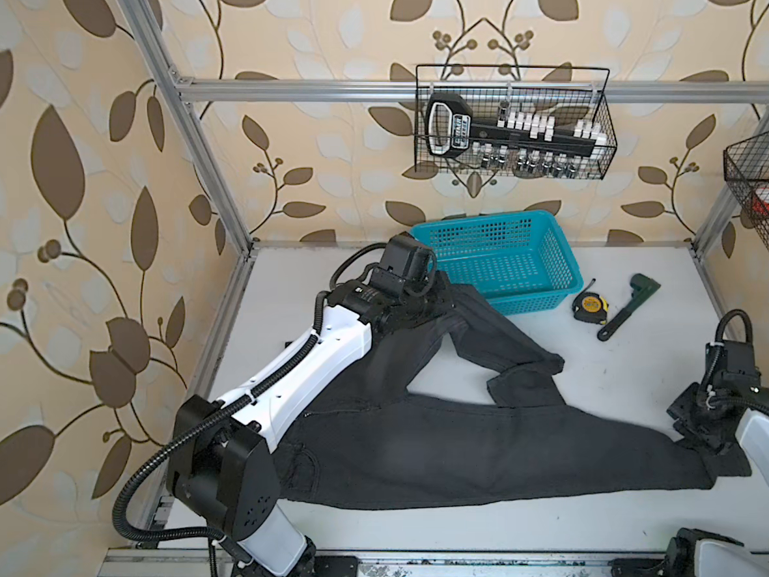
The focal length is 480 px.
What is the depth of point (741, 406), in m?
0.583
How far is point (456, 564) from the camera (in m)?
0.783
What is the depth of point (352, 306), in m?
0.588
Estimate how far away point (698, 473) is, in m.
0.833
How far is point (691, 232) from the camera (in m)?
1.251
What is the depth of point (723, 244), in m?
1.206
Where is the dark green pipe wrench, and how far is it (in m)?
(642, 285), 1.128 m
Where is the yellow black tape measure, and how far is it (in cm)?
(590, 307), 107.2 cm
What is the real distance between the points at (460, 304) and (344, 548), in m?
0.450
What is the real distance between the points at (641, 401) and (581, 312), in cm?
22.5
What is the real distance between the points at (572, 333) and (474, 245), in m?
0.318
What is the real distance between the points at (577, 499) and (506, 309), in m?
0.398
